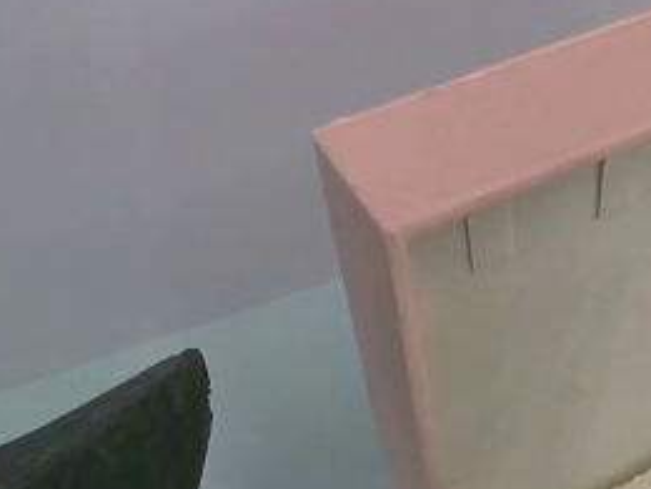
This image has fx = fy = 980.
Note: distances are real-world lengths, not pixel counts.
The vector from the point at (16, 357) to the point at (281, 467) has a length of 4.3 inches.
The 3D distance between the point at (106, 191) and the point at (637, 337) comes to 8.2 inches.
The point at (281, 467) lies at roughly 14.7 inches from the camera.
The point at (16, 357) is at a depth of 15.6 inches.
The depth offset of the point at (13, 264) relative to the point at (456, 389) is 7.1 inches.
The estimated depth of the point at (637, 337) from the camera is 7.6 inches.
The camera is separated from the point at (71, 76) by 12.1 inches.
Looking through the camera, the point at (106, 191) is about 13.7 inches away.
